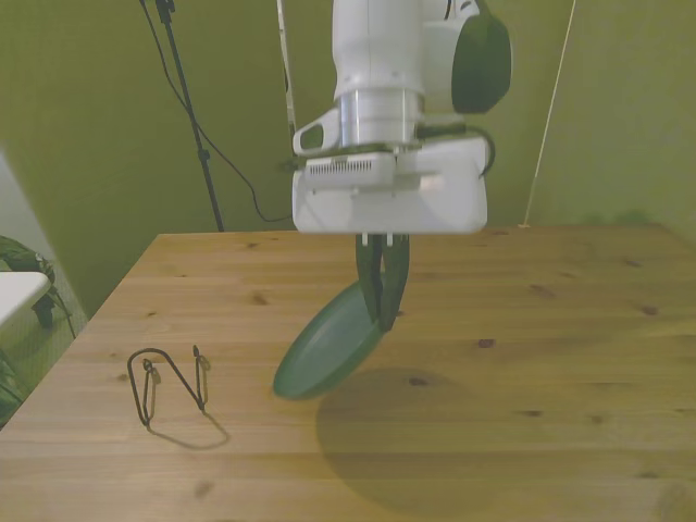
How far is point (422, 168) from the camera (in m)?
0.371
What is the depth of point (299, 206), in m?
0.446
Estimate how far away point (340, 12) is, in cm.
37.1
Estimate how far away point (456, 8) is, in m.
0.513
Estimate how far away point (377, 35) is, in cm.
35.9
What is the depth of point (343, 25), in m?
0.370
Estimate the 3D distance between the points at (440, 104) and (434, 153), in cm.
12.5
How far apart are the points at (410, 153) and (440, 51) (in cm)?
13.2
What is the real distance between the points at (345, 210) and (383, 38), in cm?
15.4
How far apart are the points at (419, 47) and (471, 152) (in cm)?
11.3
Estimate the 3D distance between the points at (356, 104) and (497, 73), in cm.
16.2
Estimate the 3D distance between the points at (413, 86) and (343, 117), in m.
0.069
